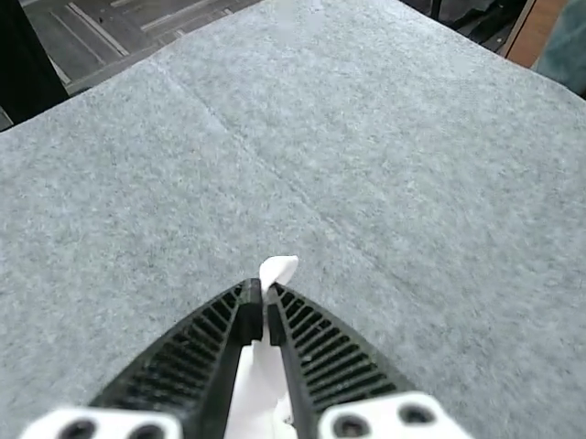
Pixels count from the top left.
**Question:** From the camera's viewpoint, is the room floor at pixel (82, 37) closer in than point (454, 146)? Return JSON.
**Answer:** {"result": false}

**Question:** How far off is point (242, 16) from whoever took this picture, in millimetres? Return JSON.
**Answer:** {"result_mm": 496}

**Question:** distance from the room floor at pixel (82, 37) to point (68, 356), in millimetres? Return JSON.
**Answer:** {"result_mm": 1704}

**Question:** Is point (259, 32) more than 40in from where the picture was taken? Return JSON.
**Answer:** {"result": false}

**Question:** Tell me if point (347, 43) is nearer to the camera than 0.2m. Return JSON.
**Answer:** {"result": false}

